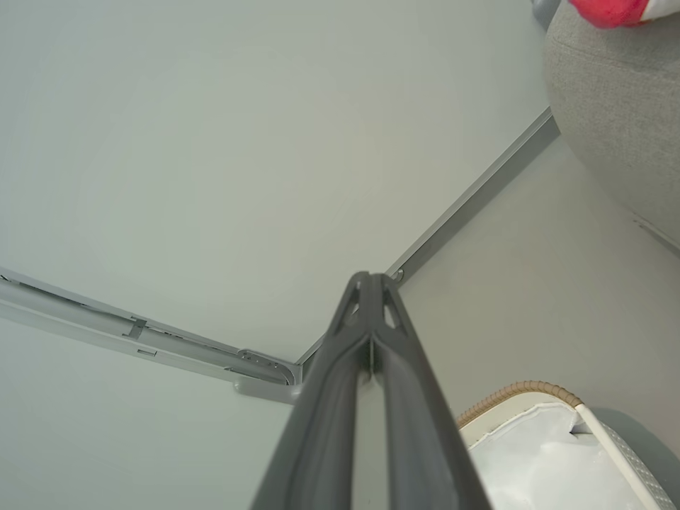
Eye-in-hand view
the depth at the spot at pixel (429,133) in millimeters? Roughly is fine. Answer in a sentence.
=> The picture puts the spot at pixel (429,133) at a depth of 597 mm.
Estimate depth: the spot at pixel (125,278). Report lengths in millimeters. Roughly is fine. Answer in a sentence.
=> The range from the camera to the spot at pixel (125,278) is 726 mm.
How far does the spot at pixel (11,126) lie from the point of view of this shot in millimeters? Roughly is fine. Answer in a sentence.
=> By my estimate, the spot at pixel (11,126) is 522 mm from the camera.
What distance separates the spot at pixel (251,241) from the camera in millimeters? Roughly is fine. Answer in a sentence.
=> The distance between the camera and the spot at pixel (251,241) comes out to 701 mm.
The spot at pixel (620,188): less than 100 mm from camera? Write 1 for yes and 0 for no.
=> 0
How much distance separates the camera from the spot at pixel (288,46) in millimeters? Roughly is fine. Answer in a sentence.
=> From the viewpoint of this photo, the spot at pixel (288,46) is 505 mm away.
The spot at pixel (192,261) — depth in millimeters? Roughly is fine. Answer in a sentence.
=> Relative to the camera, the spot at pixel (192,261) sits at a depth of 717 mm.
